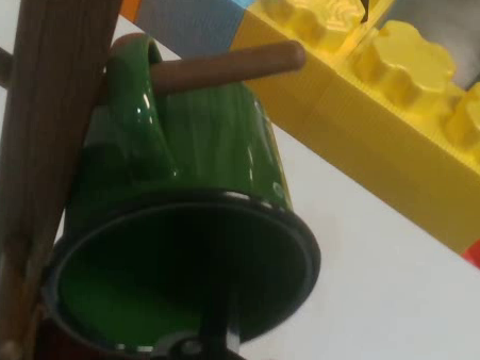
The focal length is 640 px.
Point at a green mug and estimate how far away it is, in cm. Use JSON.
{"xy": [179, 207], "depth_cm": 18.2}
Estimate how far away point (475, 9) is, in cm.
201.0
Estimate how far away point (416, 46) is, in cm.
86.7
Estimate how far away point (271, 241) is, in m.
0.227
